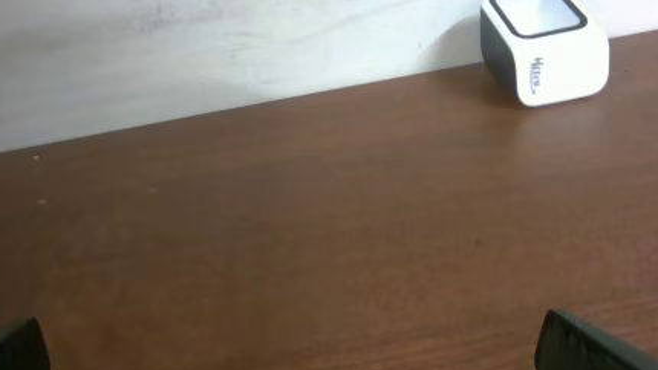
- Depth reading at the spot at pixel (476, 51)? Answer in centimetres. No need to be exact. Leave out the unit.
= 61
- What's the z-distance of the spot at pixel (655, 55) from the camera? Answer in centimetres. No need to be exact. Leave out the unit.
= 56
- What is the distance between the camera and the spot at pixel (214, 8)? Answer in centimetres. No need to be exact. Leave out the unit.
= 56
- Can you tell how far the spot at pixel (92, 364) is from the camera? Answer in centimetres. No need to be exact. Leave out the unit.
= 32
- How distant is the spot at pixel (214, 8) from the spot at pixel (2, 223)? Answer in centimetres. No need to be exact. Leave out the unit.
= 33
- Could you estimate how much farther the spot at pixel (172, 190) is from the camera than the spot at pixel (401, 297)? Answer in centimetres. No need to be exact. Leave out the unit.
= 15
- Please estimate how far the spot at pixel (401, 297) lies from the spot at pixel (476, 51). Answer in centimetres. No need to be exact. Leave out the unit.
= 39
